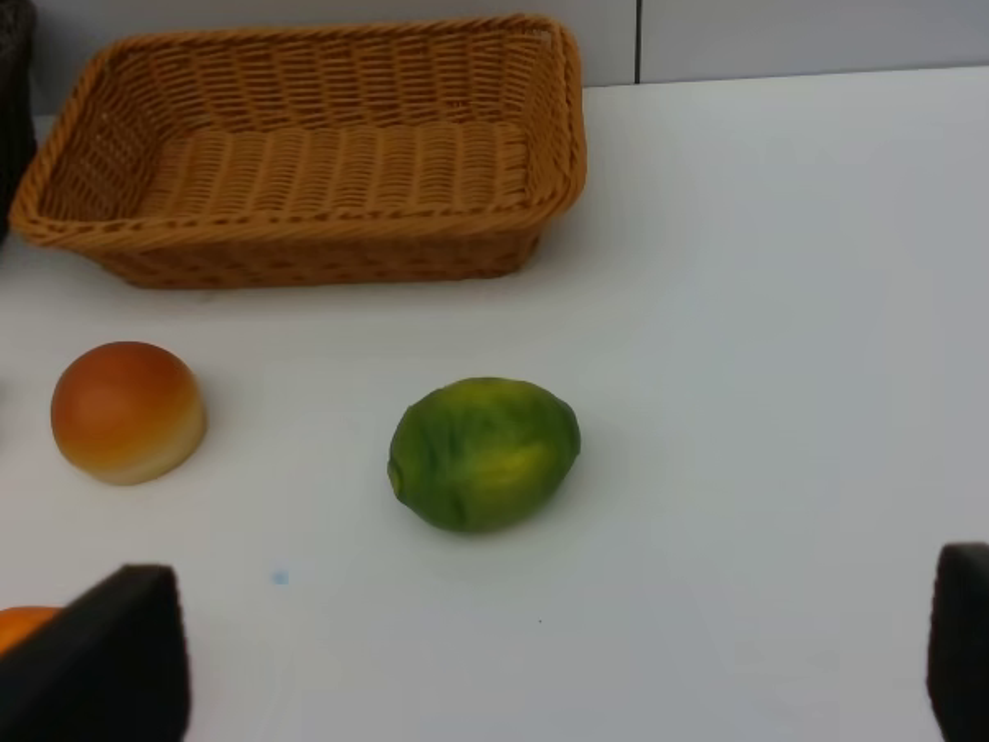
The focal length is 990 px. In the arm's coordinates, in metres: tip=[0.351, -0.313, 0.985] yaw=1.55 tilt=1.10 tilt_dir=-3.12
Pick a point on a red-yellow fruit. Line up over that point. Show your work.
Red-yellow fruit: pixel (127, 411)
Going straight down, the gripper lands: below the picture
Offset right in the picture ≈ -0.197 m
Offset up in the picture ≈ 0.212 m
Picture right, in the arm's axes = (cos(yaw), sin(yaw)) = (cos(1.55), sin(1.55)) = (0.021, 1.000)
Picture up, in the arm's axes = (-sin(yaw), cos(yaw)) = (-1.000, 0.021)
Move = offset right × picture right + offset up × picture up = -0.197 × (0.021, 1.000) + 0.212 × (-1.000, 0.021) = (-0.216, -0.193) m
New position = tip + move = (0.351, -0.313) + (-0.216, -0.193) = (0.135, -0.506) m
Distance to move = √((-0.216)² + (-0.193)²) = 0.290 m
Lined up already (within 0.02 m)? 0.290 ≥ 0.02, so no
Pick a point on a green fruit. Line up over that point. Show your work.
Green fruit: pixel (484, 453)
Going straight down, the gripper lands: below the picture
Offset right in the picture ≈ -0.038 m
Offset up in the picture ≈ 0.174 m
Picture right, in the arm's axes = (cos(yaw), sin(yaw)) = (cos(1.55), sin(1.55)) = (0.021, 1.000)
Picture up, in the arm's axes = (-sin(yaw), cos(yaw)) = (-1.000, 0.021)
Move = offset right × picture right + offset up × picture up = -0.038 × (0.021, 1.000) + 0.174 × (-1.000, 0.021) = (-0.175, -0.034) m
New position = tip + move = (0.351, -0.313) + (-0.175, -0.034) = (0.176, -0.347) m
Distance to move = √((-0.175)² + (-0.034)²) = 0.178 m
Lined up already (within 0.02 m)? 0.178 ≥ 0.02, so no
